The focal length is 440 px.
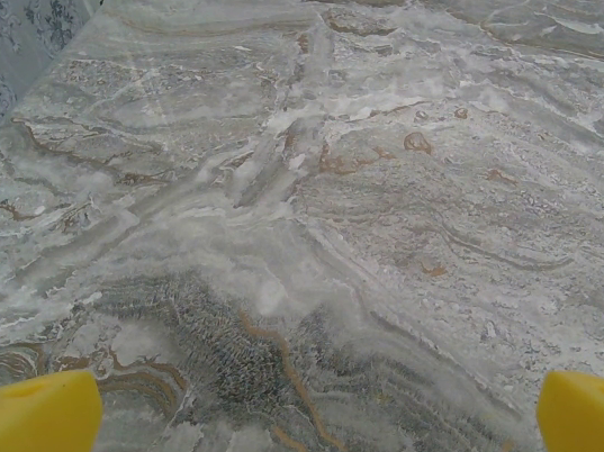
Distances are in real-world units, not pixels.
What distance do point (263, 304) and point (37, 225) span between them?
11.9 centimetres

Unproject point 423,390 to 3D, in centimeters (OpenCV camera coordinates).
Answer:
(4.1, 5.6, 14.8)

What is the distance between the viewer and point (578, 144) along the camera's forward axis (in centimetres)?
21.4

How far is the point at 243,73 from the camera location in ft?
0.889

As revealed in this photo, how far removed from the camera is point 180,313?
174mm

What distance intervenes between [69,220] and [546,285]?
8.25 inches

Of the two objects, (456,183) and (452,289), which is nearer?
(452,289)

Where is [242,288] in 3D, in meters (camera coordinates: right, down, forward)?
(-0.024, 0.025, 0.179)

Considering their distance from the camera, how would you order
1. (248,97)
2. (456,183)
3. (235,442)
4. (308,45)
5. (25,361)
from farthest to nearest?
(308,45)
(248,97)
(456,183)
(25,361)
(235,442)

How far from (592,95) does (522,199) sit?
93 mm

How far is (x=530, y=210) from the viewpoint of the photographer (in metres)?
0.191

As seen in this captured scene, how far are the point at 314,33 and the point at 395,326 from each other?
0.698 feet

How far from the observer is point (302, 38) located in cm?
29.1

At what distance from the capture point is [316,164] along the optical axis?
0.717 ft

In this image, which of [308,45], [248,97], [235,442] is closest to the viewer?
[235,442]

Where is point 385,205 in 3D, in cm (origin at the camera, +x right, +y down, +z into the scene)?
(3.8, -0.9, 19.9)

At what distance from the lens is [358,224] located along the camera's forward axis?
19.4 cm

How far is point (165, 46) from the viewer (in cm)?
29.7

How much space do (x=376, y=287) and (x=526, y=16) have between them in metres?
0.233

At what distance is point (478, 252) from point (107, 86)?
0.236 m

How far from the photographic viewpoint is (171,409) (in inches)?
5.95

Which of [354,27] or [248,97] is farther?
[354,27]

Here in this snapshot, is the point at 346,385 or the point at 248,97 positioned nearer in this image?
the point at 346,385
